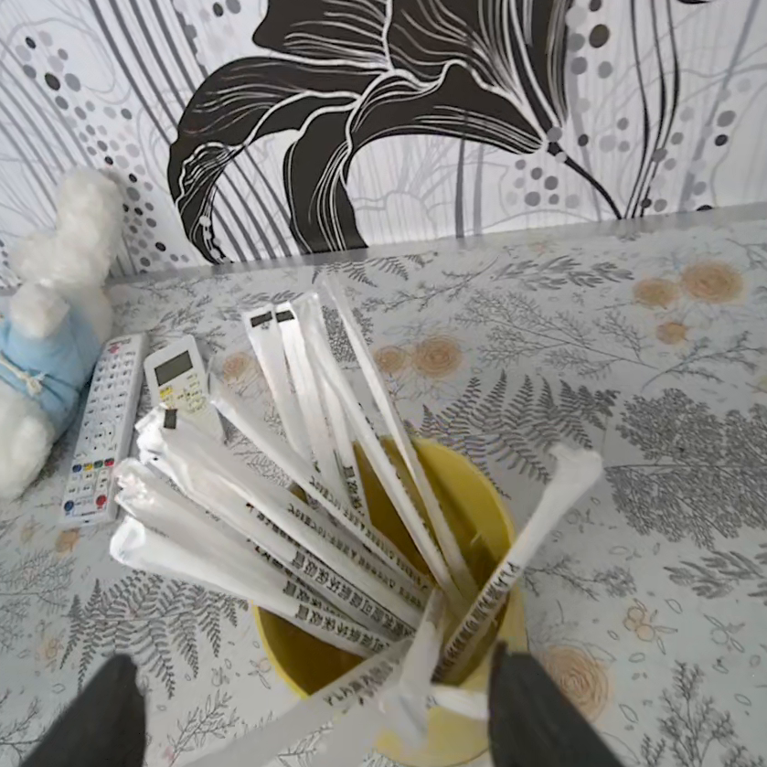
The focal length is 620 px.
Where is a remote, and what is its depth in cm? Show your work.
Position in the image: (110, 410)
Opposite edges: (83, 524), (127, 334)
Size in pixels = √((127 - 83)² + (524 - 334)²) = 195 px
Real size ≈ 17.5 cm
Distance from the camera = focal length · real size / size in pixels = 620 · 17.5 / 195 = 55.6 cm
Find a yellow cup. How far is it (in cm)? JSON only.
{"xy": [482, 525], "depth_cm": 29.0}
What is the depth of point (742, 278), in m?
0.467
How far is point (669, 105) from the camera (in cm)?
48.5
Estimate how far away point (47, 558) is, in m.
0.506
